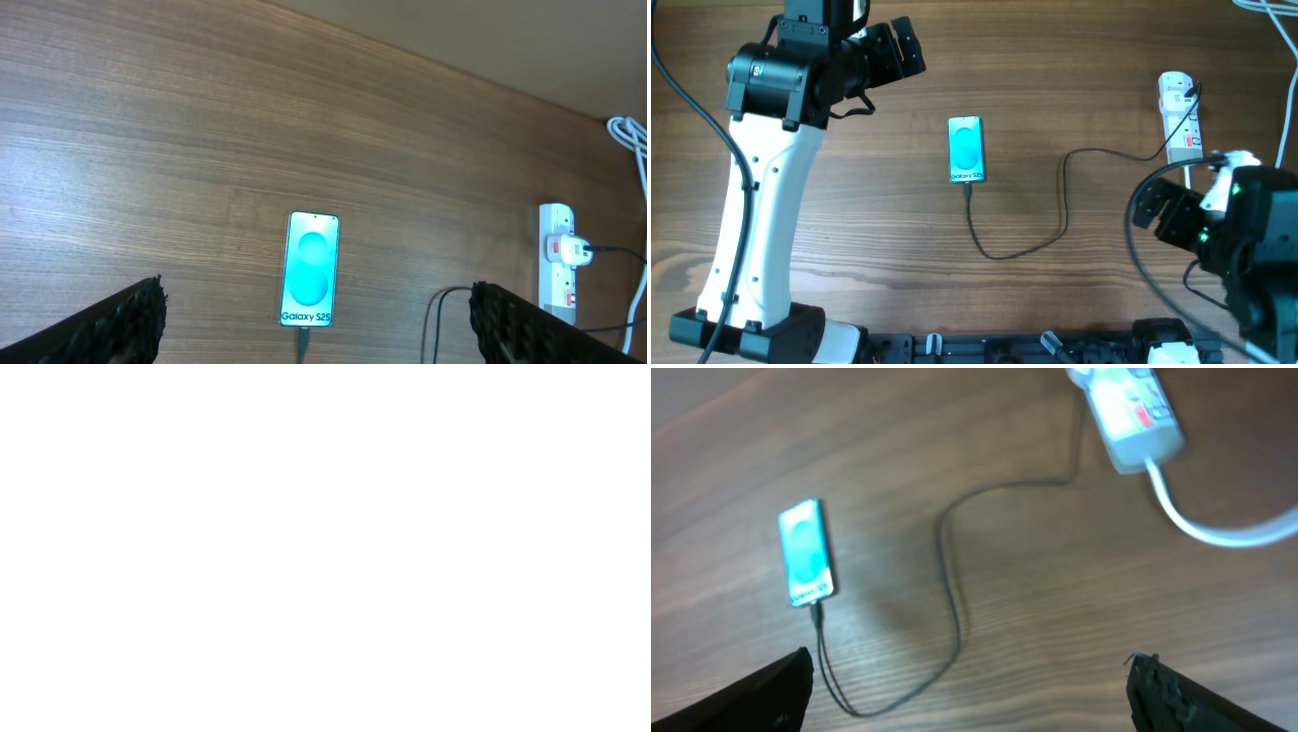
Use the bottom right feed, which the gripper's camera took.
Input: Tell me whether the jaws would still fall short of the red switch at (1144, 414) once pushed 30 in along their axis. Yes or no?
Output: no
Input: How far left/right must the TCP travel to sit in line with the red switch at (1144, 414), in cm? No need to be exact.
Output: To line the gripper up with the red switch at (1144, 414), it needs to move 18 cm to the right.
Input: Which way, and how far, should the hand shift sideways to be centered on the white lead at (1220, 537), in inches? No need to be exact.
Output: The left/right displacement of the white lead at (1220, 537) relative to the tool tip is 9 in to the right.
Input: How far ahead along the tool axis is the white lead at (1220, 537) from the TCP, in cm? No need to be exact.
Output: Measured along the approach axis, the fingertips are short of the white lead at (1220, 537) by 22 cm.
